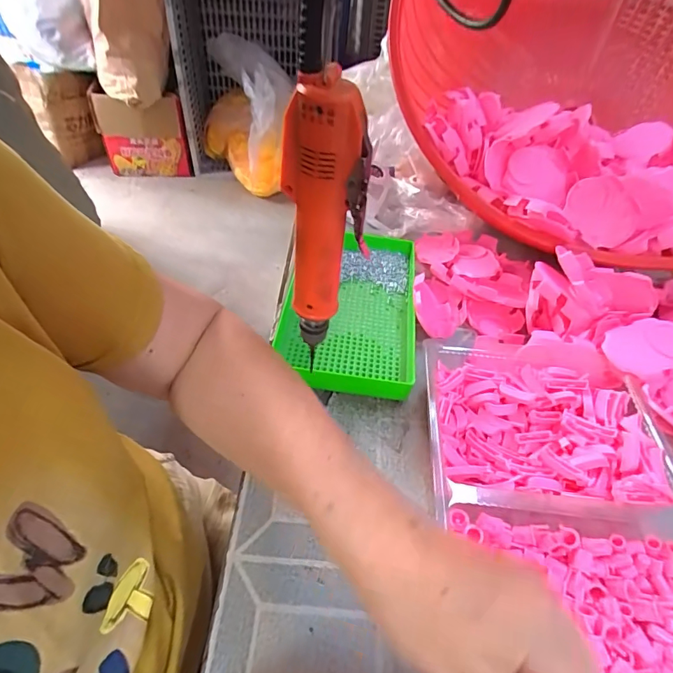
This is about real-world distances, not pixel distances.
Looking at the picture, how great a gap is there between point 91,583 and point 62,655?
3.2 cm

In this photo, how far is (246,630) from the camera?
1.006ft

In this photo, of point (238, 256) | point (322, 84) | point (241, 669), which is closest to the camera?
point (322, 84)

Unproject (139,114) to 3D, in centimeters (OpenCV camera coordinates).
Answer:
(-81.7, -92.3, 179.1)

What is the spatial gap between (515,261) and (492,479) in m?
0.358

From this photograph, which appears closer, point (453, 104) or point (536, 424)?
point (536, 424)

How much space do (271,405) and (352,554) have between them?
4.51 inches

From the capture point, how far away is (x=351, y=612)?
12.57 inches

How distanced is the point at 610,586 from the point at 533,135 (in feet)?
1.594

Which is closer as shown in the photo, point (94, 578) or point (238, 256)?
point (94, 578)

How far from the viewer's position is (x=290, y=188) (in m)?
0.260

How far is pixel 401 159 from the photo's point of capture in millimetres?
712

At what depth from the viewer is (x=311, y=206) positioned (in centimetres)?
25.5

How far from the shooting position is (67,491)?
0.222 meters

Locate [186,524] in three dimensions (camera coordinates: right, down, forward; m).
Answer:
(-0.135, 0.169, 0.389)

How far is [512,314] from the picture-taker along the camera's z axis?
1.764 feet

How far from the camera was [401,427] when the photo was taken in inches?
16.95

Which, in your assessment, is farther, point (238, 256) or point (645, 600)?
point (238, 256)

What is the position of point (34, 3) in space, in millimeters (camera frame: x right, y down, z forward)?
(-1150, -1269, 1643)

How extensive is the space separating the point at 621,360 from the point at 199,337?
0.406 meters

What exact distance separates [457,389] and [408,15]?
613 millimetres

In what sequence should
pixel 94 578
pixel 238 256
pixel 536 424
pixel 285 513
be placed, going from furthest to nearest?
pixel 238 256, pixel 536 424, pixel 285 513, pixel 94 578

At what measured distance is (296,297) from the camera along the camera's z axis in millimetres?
317
